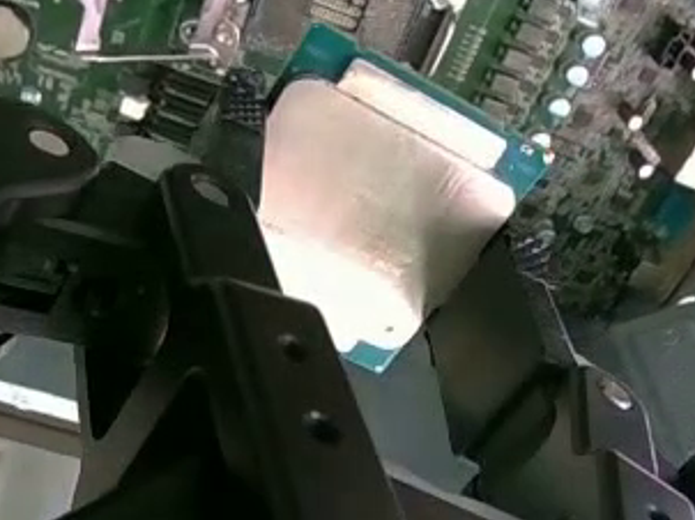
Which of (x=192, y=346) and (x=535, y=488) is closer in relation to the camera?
(x=192, y=346)

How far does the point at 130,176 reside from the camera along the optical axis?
115mm

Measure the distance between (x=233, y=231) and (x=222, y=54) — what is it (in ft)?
0.81

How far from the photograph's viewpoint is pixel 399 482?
88mm

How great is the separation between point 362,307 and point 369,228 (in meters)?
0.02

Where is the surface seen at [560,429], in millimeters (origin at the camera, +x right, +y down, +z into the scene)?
(27, 21, 116)

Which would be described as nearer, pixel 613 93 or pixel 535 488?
pixel 535 488

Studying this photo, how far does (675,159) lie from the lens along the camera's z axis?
35.0 cm

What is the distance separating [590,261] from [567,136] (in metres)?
0.06

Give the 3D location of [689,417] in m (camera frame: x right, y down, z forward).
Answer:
(0.111, 0.052, 0.303)

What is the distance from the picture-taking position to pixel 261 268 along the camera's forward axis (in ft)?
0.33

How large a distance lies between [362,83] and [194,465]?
0.08 metres

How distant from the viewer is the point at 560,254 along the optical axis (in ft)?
1.29

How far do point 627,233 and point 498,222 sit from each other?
251 mm

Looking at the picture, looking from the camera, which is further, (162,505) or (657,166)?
(657,166)

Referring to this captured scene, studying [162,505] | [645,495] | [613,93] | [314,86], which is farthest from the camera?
[613,93]

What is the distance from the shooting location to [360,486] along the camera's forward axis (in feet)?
0.24

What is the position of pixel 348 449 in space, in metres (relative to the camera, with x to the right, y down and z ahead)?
(0.000, 0.016, 0.078)

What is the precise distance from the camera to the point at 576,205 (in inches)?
14.99

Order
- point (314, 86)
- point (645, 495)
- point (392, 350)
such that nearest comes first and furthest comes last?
point (645, 495) < point (314, 86) < point (392, 350)

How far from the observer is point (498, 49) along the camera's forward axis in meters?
0.34

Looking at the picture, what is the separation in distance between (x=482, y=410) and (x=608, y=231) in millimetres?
270

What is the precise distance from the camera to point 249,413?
0.08m
